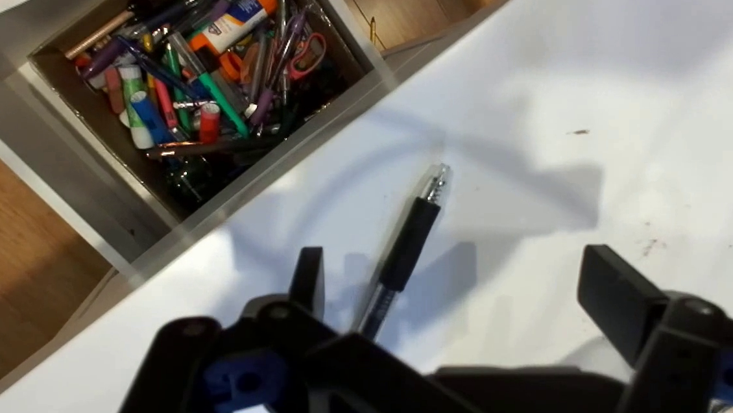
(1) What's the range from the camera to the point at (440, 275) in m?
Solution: Somewhere near 0.206 m.
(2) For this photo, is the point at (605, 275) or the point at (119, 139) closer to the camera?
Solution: I'd say the point at (605, 275).
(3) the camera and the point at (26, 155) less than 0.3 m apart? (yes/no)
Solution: No.
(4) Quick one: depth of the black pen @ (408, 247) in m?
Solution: Looks like 0.187 m.
